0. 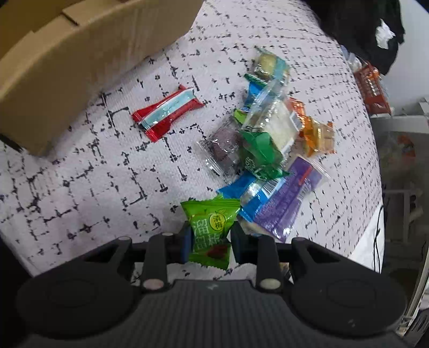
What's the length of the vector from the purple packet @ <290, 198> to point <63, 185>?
~217 millimetres

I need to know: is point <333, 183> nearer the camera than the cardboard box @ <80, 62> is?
No

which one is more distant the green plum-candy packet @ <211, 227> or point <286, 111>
Probably point <286, 111>.

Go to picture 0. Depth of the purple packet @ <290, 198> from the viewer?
197 millimetres from the camera.

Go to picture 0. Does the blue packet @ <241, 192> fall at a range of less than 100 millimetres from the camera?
No

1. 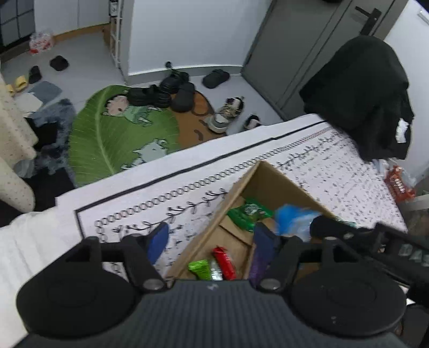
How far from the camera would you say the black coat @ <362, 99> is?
Maybe 430 millimetres.

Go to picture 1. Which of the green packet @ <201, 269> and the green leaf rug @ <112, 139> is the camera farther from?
The farther one is the green leaf rug.

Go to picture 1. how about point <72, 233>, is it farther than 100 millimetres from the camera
Yes

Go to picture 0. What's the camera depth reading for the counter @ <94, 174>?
Roughly 149 millimetres.

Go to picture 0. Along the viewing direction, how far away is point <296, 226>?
Somewhere near 234 millimetres.

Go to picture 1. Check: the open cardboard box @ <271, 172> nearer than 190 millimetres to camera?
No

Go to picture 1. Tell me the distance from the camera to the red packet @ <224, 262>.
About 250 millimetres.

